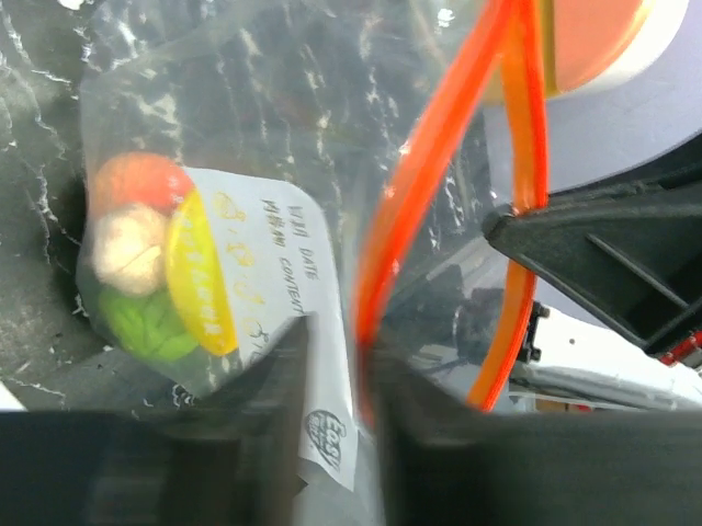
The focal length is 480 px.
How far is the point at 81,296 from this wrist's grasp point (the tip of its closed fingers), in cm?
22.6

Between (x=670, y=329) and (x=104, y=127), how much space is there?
332mm

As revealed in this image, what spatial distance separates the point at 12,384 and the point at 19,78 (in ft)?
0.59

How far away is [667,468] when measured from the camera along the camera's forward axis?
31 mm

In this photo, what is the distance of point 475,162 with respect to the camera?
690 mm

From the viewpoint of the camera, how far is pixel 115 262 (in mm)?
238

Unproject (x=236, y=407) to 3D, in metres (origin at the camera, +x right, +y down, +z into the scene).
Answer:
(-0.019, 0.024, 0.077)

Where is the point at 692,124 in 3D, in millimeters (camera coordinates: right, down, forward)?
(418, -170, 581)

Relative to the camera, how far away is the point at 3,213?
26.8cm

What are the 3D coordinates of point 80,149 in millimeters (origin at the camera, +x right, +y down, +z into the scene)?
(-172, -72, 297)

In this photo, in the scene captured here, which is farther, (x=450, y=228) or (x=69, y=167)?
(x=450, y=228)

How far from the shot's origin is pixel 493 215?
18.7 centimetres

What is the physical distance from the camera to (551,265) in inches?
7.38

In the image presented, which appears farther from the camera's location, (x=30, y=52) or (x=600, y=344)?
(x=600, y=344)

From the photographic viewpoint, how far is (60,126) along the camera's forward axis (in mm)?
287

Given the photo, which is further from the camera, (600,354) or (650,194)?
(600,354)

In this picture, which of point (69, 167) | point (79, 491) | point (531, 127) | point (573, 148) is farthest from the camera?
point (573, 148)

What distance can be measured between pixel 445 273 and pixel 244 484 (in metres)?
0.60

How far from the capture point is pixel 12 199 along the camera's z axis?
0.27 meters

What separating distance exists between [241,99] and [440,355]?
1.197 feet

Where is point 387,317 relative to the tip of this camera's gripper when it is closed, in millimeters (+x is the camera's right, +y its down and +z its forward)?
(48, 45, 419)

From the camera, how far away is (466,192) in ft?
2.23

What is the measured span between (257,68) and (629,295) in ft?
1.07

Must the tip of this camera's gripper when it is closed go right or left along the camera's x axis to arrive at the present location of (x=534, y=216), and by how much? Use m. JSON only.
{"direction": "right", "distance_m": 0.074}

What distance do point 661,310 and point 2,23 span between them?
363 millimetres

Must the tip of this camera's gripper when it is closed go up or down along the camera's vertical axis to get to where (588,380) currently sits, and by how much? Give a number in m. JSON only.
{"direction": "down", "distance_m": 0.105}

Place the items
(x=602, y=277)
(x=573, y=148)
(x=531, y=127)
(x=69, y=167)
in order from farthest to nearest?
(x=573, y=148) > (x=69, y=167) > (x=602, y=277) > (x=531, y=127)
